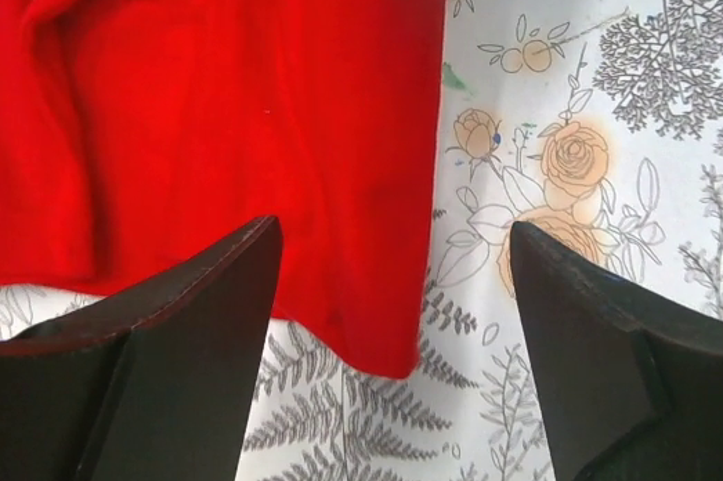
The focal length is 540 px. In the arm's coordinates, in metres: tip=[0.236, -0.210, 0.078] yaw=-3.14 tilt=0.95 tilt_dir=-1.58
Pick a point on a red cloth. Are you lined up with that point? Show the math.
Red cloth: pixel (205, 10)
Spot straight below the gripper: (392, 224)
Gap right in the picture ≈ -0.072 m
Gap up in the picture ≈ 0.081 m
Picture right, in the arm's axes = (cos(yaw), sin(yaw)) = (cos(-3.14), sin(-3.14)) = (-1.000, -0.002)
Picture up, in the arm's axes = (-sin(yaw), cos(yaw)) = (0.002, -1.000)
Move = gap right × picture right + gap up × picture up = -0.072 × (-1.000, -0.002) + 0.081 × (0.002, -1.000) = (0.072, -0.081) m
Goal = tip + move = (0.236, -0.210) + (0.072, -0.081) = (0.308, -0.291) m
Distance to move = √(0.072² + (-0.081)²) = 0.108 m
Lined up (within 0.02 m)? 0.108 ≥ 0.02, so no
